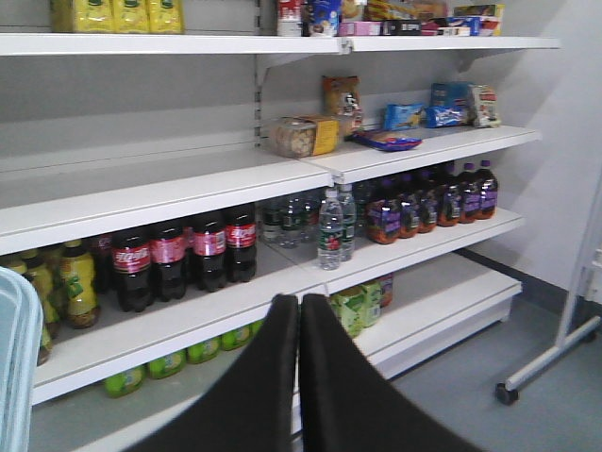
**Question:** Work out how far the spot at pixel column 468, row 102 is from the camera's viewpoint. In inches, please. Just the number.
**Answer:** 64.8

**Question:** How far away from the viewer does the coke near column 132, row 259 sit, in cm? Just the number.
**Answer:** 100.7

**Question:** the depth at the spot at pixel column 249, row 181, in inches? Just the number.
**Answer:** 40.0

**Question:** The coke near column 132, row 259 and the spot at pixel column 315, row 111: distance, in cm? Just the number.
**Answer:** 72.5

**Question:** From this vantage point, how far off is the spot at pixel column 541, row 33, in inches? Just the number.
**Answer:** 65.2

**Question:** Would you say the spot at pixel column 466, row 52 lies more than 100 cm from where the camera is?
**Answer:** Yes

